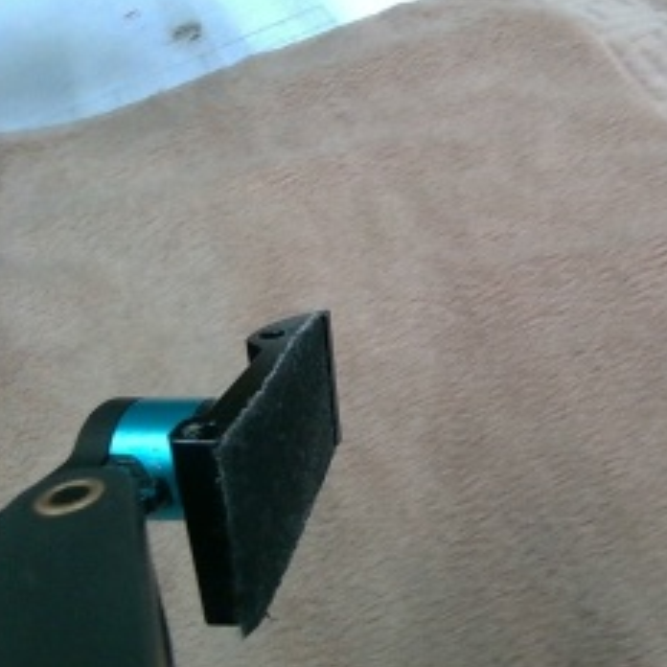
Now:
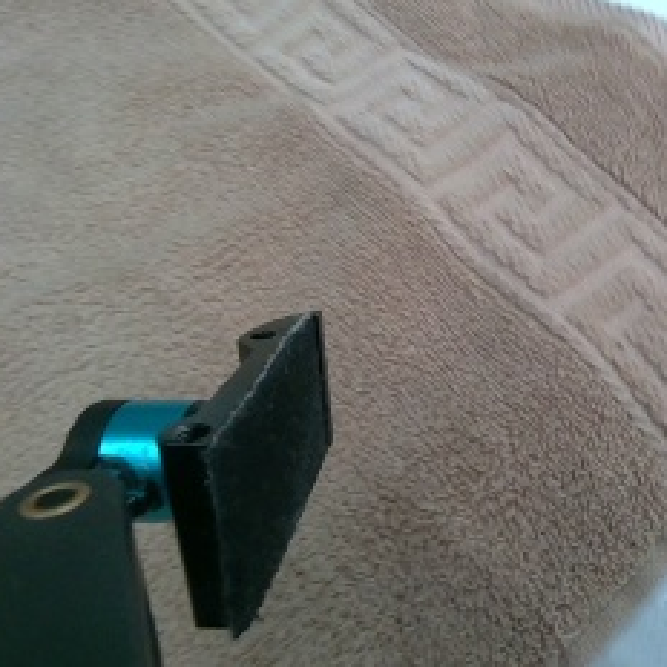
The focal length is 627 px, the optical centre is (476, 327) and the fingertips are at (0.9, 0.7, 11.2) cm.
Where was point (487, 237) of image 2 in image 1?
out of view
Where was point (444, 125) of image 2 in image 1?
out of view
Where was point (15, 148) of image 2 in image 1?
[494, 150]
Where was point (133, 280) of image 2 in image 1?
[597, 260]
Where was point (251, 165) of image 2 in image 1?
out of view
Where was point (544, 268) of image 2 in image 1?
out of view
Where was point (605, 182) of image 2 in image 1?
out of view
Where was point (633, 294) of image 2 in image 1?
out of view
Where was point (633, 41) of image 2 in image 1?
out of view
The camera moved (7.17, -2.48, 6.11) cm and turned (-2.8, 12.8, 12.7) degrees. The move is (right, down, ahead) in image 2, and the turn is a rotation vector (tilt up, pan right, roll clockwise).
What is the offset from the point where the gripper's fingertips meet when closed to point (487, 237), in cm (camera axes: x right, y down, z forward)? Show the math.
Match in image 1: out of view, so can't triangulate
Depth ≈ 15.9 cm
Right of the camera = (x − centre x) × depth / focal length = (487 − 476) × 15.9 / 627 = 0.3 cm
Down from the camera = (y − centre y) × depth / focal length = (237 − 327) × 15.9 / 627 = -2.3 cm
Offset = (right, down, depth) − fingertips = (0.3, -2.3, 15.9) − (0.9, 0.7, 11.2) = (-0.6, -3.0, 4.7) cm
Between the fingers? no
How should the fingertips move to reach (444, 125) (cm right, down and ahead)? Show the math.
Match in image 1: out of view, so can't triangulate
Depth ≈ 18.0 cm
Right of the camera = (x − centre x) × depth / focal length = (444 − 476) × 18.0 / 627 = -0.9 cm
Down from the camera = (y − centre y) × depth / focal length = (125 − 327) × 18.0 / 627 = -5.8 cm
Offset = (right, down, depth) − fingertips = (-0.9, -5.8, 18.0) − (0.9, 0.7, 11.2) = (-1.8, -6.5, 6.8) cm
Between the fingers? no
